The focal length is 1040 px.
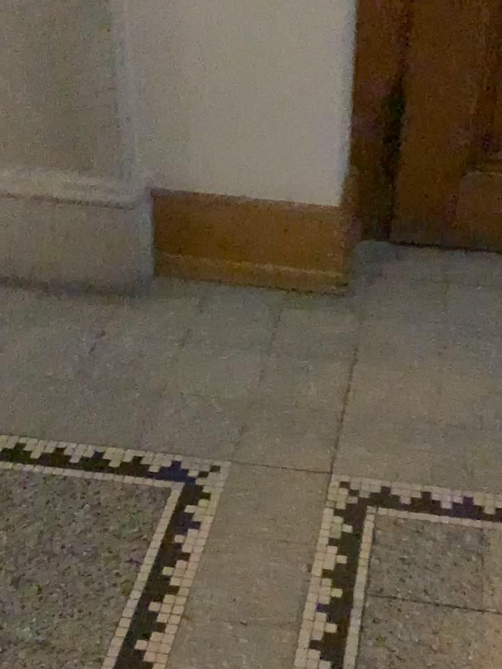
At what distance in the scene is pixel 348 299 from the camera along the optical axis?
263 cm

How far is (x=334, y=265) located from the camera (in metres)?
2.61

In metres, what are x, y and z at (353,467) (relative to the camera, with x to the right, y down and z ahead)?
(0.21, 0.27, 2.09)

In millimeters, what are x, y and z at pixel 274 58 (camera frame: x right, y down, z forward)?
(55, -630, 2387)

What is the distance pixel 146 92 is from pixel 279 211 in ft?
1.39

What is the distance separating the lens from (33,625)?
5.76 ft

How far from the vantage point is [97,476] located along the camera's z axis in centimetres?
206

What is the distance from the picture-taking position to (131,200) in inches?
98.6

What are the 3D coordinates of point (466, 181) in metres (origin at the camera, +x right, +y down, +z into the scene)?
(0.57, -0.40, 2.72)

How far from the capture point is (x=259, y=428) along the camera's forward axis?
2.19m

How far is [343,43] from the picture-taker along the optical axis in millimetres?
2404

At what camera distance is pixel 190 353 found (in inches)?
95.7

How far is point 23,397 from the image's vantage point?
7.51ft
